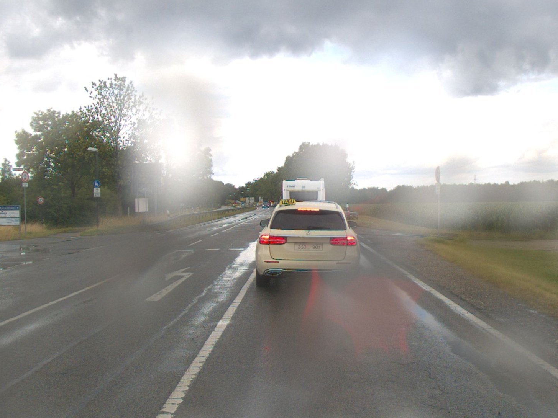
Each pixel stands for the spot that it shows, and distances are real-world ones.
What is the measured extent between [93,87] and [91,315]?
47293 millimetres

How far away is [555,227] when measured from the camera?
3435cm

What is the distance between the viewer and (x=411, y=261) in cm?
1653

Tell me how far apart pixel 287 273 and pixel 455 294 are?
9.60 ft

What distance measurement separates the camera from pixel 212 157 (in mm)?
69885

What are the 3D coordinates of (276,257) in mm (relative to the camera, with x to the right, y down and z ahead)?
(-35, 755, 10060)

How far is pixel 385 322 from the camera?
25.6ft

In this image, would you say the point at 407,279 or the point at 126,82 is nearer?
the point at 407,279

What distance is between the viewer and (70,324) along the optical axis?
781 cm

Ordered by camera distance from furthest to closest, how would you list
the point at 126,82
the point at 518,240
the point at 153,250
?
the point at 126,82 → the point at 518,240 → the point at 153,250

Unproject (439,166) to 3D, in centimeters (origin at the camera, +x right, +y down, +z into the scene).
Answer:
(642, -162, 2452)

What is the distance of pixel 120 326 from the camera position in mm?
7663

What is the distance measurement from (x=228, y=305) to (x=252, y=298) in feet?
2.83

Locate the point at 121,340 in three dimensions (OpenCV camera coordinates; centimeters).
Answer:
(-169, 136, 677)

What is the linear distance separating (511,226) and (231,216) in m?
44.8

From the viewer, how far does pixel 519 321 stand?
833cm

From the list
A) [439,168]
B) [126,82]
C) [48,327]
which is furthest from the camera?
[126,82]

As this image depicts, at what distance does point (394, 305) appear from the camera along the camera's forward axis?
9.16 metres

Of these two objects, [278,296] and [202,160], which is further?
[202,160]

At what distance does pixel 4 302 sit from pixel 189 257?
7.38 m

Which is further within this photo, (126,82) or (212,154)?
(212,154)

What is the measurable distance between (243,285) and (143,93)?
45007 millimetres

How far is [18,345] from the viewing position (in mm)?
6784
